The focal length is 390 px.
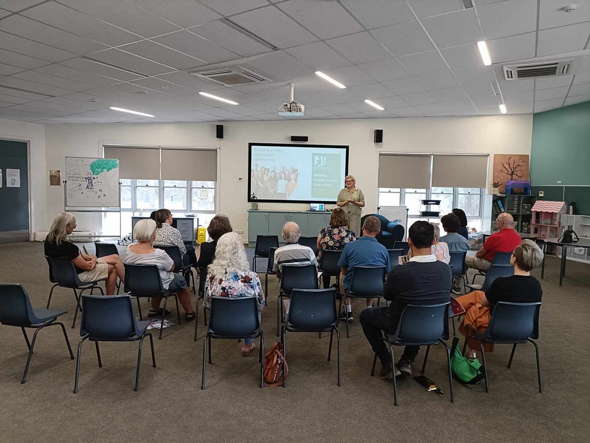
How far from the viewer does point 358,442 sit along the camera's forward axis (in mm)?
2385

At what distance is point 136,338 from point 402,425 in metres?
1.97

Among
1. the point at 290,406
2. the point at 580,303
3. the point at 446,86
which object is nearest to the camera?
the point at 290,406

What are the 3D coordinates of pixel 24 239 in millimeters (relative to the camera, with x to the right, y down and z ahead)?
(-7358, 488, 10727)

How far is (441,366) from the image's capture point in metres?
3.44

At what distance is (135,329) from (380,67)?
5.00m

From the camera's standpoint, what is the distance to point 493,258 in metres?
4.89

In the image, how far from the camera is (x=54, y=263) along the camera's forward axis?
431cm

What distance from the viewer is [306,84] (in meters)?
6.92

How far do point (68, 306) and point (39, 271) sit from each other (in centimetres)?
273

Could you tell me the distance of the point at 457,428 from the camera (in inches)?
100

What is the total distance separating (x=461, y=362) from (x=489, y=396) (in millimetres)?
295

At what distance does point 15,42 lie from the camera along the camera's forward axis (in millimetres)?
4875

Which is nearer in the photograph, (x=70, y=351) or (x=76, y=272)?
(x=70, y=351)

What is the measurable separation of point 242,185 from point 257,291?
24.7 feet

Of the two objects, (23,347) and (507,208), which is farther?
(507,208)

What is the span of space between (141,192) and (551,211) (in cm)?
1037

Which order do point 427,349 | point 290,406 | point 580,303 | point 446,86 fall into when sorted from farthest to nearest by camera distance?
point 446,86, point 580,303, point 427,349, point 290,406

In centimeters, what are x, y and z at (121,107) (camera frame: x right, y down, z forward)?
(-388, -255, 884)

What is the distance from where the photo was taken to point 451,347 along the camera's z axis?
351cm

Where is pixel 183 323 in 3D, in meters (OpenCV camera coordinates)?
(-1.24, 1.13, 4.38)

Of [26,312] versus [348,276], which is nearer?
[26,312]

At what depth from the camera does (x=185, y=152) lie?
35.5 ft
